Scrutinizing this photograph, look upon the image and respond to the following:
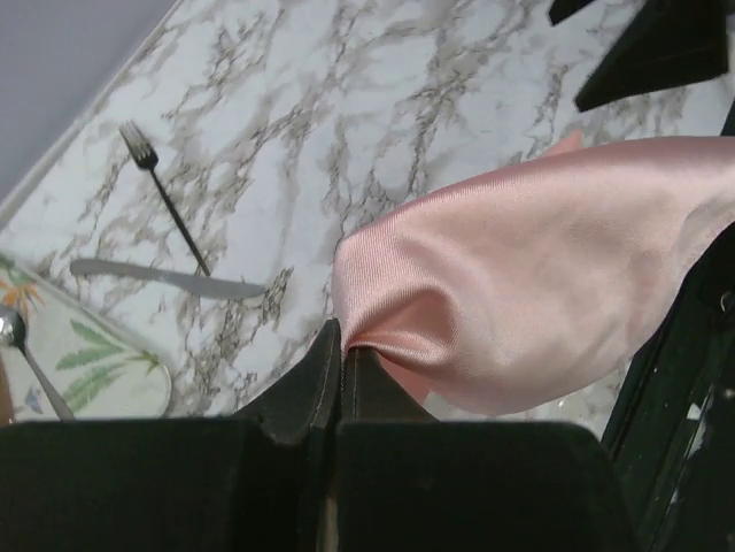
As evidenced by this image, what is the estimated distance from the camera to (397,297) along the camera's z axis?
0.137 m

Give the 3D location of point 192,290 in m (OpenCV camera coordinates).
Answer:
(-0.200, 0.010, 0.504)

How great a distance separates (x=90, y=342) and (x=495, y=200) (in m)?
0.491

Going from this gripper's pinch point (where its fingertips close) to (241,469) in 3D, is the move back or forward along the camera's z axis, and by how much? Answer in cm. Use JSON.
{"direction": "back", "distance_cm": 10.9}

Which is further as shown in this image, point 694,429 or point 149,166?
point 149,166

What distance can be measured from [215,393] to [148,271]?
6.32 inches

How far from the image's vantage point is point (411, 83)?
571 mm

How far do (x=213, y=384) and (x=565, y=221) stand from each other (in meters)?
0.420

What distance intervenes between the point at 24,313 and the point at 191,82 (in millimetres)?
339

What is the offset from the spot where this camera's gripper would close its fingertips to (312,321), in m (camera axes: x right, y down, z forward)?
(-0.057, 0.025, 0.346)

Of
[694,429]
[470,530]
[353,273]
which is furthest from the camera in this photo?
[694,429]

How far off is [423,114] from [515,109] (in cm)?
11.6

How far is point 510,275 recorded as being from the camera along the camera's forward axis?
157 millimetres

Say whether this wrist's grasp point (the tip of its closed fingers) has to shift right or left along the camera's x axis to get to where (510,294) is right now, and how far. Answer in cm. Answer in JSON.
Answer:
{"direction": "right", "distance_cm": 5.5}

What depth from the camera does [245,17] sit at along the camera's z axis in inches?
23.58

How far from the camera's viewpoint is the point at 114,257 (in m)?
0.515

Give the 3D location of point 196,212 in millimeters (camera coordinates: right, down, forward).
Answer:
(-205, -81, 528)

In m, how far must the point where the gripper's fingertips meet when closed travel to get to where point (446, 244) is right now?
0.044

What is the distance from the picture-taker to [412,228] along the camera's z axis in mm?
149

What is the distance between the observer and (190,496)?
30 millimetres

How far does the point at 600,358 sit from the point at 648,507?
39.1cm

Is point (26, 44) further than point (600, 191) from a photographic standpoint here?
Yes

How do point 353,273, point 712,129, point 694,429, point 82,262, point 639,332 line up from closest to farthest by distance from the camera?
point 353,273, point 639,332, point 694,429, point 82,262, point 712,129

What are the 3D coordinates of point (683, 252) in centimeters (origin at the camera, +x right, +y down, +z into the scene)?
(11.5, -1.1, 16.3)

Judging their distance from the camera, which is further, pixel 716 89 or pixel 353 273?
pixel 716 89

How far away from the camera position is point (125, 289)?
1.659ft

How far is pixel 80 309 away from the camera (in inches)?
19.50
